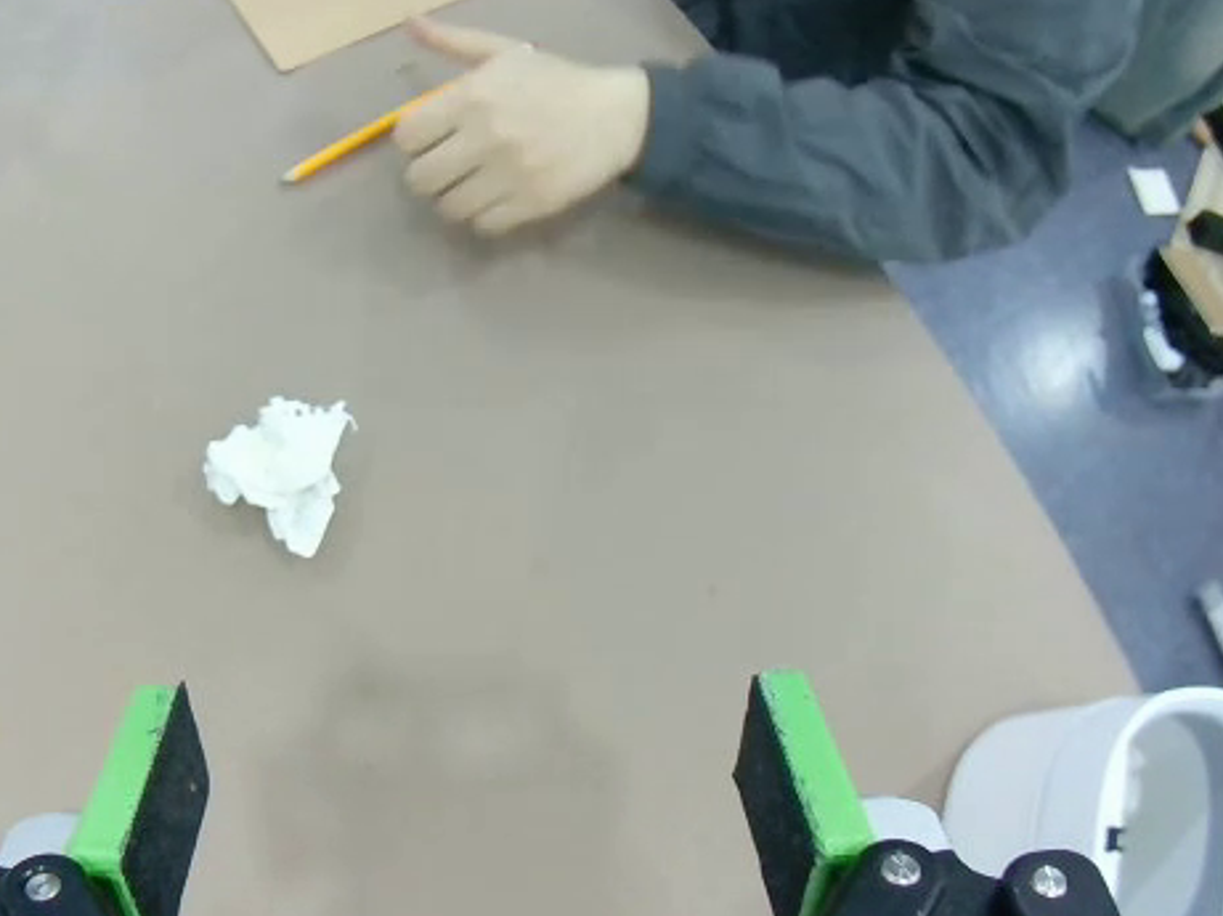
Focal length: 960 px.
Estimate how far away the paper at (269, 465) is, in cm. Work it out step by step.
Real size: about 6.6 cm
Endpoints: (207, 450), (338, 483)
Size in pixels = sqrt((338 - 207)^2 + (483 - 450)^2) = 135 px
Distance = focal length * real size / size in pixels = 960 * 6.6 / 135 = 46.9 cm
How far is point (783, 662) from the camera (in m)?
0.463
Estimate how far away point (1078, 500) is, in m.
1.511
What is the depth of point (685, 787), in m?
0.439
